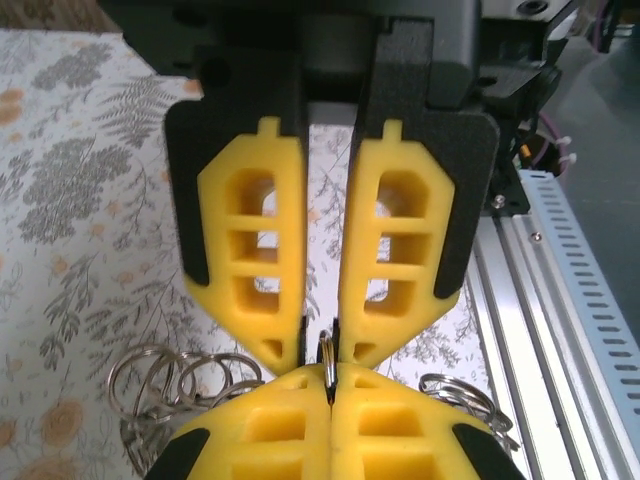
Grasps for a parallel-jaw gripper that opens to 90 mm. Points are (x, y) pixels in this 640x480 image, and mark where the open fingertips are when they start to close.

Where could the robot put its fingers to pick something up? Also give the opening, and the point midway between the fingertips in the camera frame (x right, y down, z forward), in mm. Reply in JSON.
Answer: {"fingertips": [[450, 403], [452, 365]], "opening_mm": 30, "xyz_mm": [97, 109, 294]}

